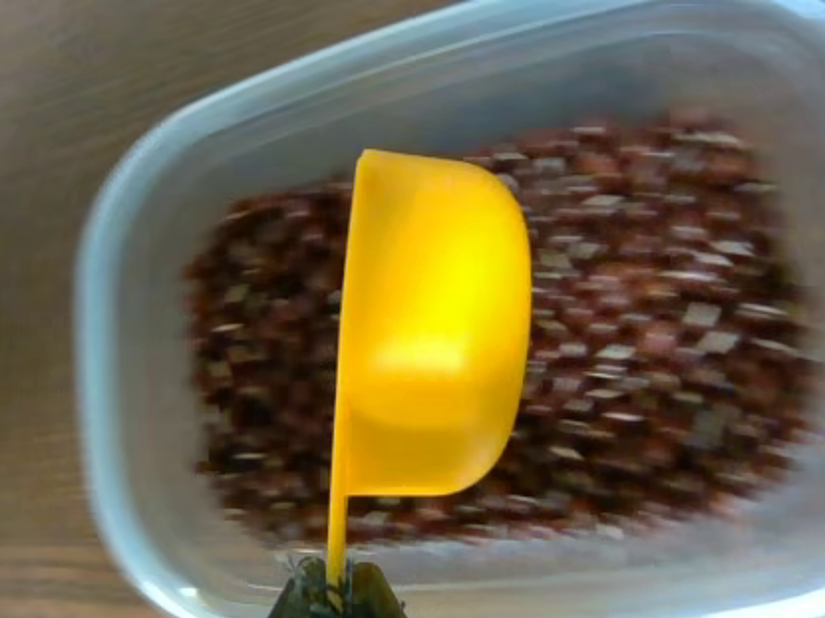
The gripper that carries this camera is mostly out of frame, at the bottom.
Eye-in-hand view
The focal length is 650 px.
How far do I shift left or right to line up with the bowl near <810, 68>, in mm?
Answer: right: 81
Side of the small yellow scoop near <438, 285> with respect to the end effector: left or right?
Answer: right
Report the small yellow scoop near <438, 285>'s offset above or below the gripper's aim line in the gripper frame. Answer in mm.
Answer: up: 36
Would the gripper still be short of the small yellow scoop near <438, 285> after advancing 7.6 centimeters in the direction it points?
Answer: No.
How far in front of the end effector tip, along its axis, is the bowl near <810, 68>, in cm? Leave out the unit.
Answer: 5.2
